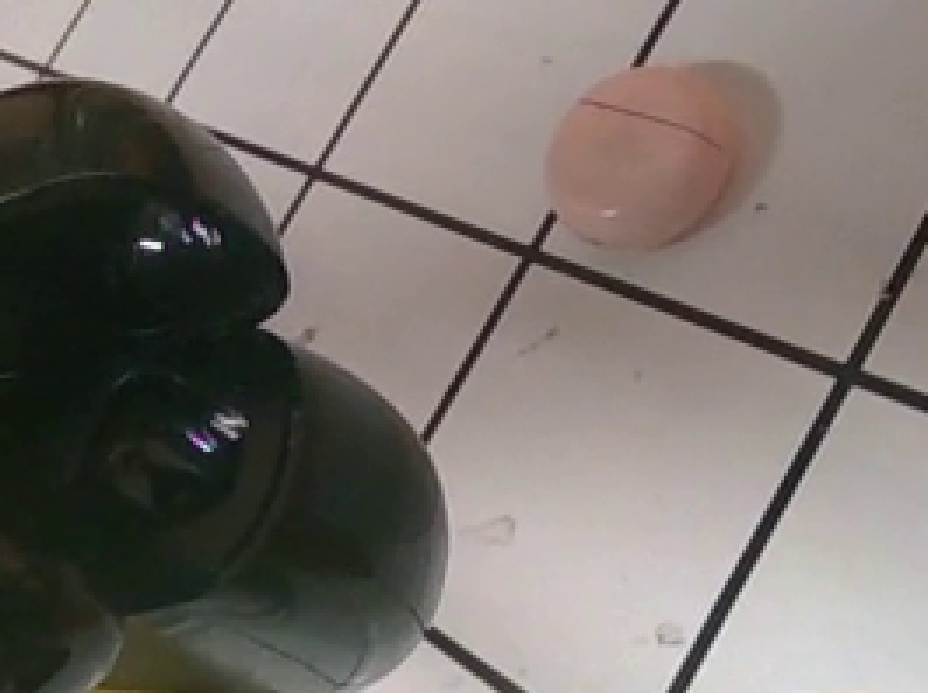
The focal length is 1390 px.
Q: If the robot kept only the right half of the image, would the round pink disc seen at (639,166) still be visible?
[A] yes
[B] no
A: A
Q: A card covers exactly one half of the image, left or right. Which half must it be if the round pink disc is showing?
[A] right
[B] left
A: B
